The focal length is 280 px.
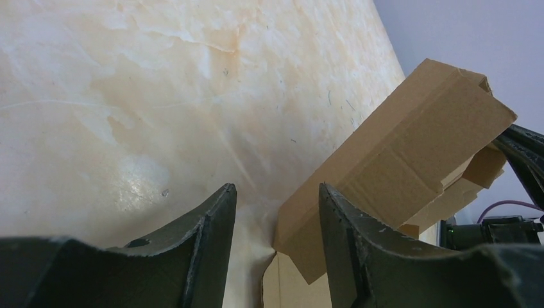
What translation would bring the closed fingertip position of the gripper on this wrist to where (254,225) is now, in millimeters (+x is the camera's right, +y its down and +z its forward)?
(-15, 29, 37)

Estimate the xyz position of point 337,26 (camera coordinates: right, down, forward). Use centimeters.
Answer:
(8.7, -18.3, 39.6)

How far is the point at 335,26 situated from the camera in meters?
0.393

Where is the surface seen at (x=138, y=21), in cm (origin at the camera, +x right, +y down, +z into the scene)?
(-7.9, -7.6, 15.7)

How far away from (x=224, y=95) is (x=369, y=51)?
0.381 m

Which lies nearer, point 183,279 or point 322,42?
point 183,279

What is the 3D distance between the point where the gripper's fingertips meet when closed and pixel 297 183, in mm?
86

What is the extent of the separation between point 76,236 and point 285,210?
0.123m

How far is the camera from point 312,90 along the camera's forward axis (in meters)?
0.293

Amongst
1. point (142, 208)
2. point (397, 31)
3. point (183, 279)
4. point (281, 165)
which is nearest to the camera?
point (183, 279)

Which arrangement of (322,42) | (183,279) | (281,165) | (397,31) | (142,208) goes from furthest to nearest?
(397,31) > (322,42) > (281,165) > (142,208) > (183,279)

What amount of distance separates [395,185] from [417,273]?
4.51 inches

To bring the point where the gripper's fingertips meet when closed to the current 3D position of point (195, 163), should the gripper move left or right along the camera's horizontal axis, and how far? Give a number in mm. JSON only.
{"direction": "left", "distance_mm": 48}

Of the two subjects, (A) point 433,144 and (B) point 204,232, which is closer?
(B) point 204,232

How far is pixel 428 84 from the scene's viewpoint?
148 mm

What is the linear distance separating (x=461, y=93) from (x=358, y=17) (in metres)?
0.416

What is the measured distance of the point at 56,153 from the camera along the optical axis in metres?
0.114

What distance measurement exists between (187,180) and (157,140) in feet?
0.089

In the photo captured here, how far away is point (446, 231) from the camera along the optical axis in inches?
21.54

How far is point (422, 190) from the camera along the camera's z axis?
5.95 inches

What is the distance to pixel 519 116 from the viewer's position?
65.9 cm

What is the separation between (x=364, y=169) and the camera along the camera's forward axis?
15.4cm

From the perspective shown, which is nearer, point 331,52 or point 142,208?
point 142,208

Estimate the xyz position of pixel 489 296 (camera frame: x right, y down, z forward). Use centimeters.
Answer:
(2.7, 1.8, 3.5)

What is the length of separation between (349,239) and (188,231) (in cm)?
4.9

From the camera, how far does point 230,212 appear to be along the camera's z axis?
5.10 inches

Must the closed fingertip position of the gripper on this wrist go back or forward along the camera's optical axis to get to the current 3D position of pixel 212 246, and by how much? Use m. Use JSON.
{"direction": "back", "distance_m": 0.054}
